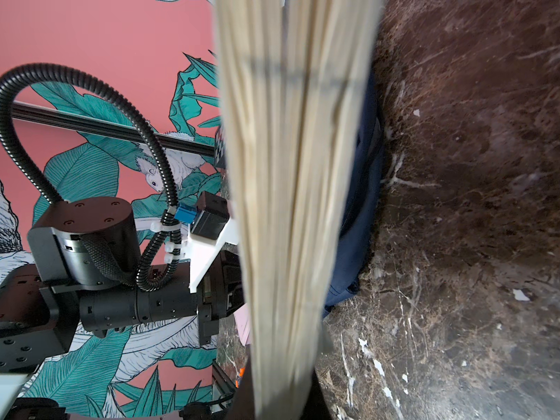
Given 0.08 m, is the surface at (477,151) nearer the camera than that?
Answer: no
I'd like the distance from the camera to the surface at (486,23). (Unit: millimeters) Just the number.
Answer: 183
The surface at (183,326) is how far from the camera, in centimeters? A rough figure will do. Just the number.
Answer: 76
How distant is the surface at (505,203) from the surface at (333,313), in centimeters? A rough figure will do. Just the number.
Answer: 20
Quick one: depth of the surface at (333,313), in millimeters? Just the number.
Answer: 297
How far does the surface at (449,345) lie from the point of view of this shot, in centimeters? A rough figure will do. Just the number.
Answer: 18
